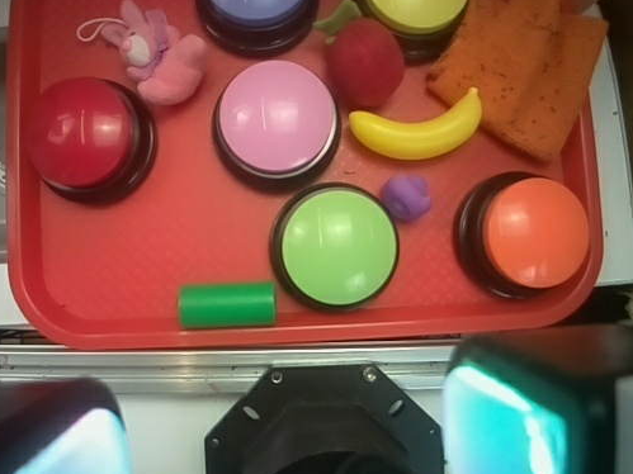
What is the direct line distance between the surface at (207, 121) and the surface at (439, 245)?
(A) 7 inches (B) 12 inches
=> (A)
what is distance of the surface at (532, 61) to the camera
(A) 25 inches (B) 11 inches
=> (B)
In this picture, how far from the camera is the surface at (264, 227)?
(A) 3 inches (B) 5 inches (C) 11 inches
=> (C)
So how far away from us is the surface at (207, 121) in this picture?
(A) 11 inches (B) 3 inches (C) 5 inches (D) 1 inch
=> (A)
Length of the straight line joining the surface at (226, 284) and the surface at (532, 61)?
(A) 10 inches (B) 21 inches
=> (A)
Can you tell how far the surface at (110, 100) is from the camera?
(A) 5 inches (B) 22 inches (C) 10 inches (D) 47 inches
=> (C)
